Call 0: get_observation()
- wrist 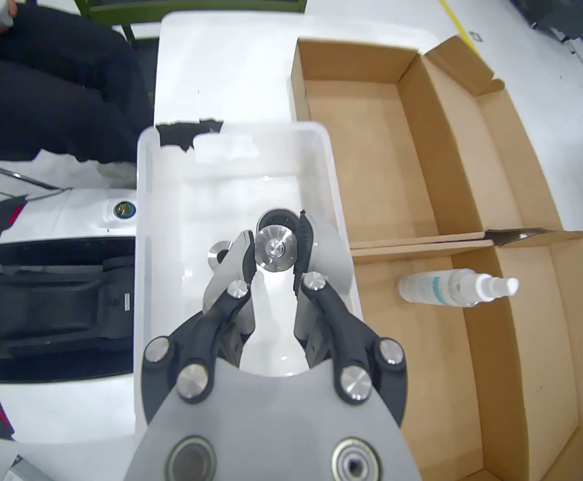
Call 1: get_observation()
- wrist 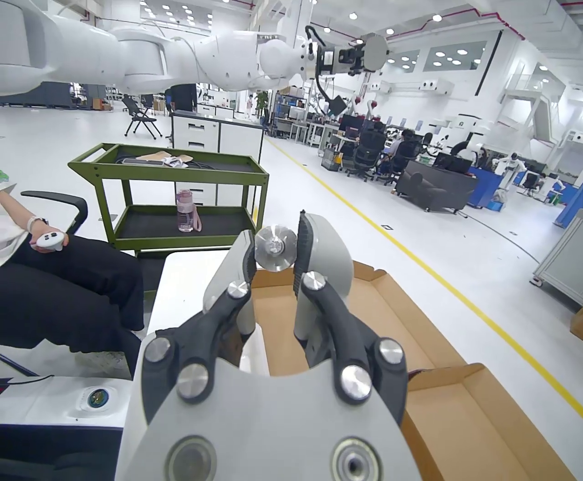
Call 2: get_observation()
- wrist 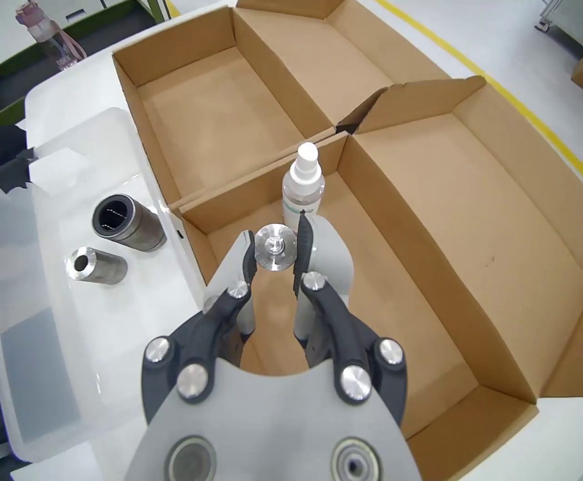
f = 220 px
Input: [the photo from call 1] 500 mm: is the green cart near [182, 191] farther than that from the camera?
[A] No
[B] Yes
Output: B
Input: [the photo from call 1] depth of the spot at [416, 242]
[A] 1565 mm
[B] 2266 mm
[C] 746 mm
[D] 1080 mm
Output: B
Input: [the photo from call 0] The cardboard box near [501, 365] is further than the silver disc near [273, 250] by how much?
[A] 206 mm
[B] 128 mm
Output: B
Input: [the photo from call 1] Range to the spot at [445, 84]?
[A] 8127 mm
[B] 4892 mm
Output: B
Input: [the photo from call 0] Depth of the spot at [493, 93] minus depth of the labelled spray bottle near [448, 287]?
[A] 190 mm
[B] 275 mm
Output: A
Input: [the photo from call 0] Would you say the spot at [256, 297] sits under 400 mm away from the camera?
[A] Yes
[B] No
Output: A
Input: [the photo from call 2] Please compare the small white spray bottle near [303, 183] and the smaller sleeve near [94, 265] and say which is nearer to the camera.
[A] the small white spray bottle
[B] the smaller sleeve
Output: A
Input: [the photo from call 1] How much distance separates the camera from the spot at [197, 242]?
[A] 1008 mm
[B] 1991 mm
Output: A
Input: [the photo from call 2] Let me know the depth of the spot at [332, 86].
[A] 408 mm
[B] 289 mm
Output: B
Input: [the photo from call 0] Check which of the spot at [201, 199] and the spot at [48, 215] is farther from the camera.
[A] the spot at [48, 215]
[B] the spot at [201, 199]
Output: A
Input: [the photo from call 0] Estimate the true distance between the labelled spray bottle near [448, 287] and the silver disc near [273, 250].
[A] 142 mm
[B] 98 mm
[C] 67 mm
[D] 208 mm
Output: D
